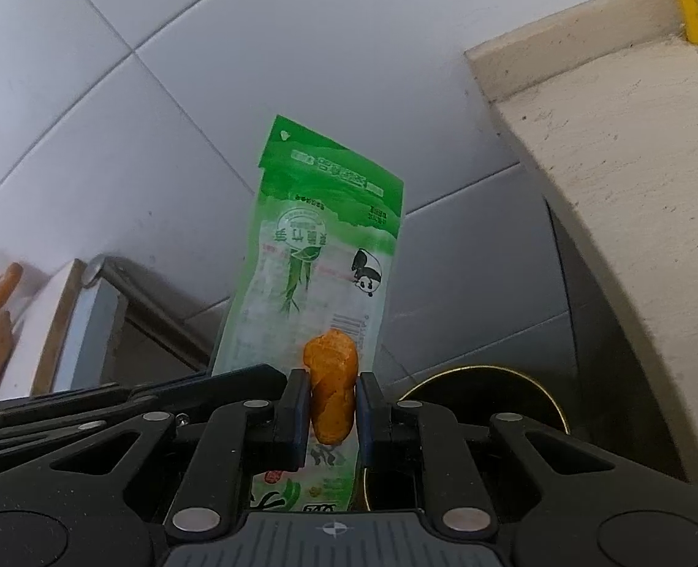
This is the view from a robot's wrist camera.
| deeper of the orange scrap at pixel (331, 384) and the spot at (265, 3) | the spot at (265, 3) |
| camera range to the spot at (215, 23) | 0.274 meters |
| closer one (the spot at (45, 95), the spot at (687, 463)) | the spot at (687, 463) |
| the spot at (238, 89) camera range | 0.315 meters |
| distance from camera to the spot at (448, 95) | 0.334 meters |
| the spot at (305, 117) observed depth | 0.338 meters |
